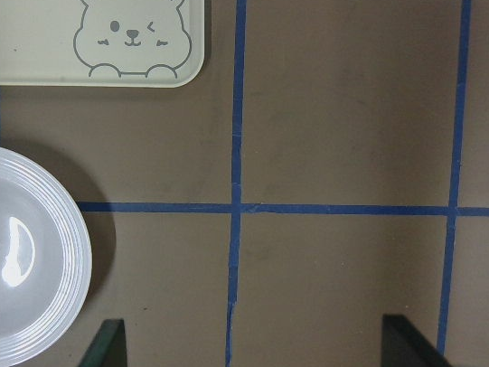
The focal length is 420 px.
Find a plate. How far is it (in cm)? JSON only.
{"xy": [10, 249], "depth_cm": 42.8}
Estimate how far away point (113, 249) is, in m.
0.439
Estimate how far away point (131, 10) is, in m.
0.415
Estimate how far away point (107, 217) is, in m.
0.435
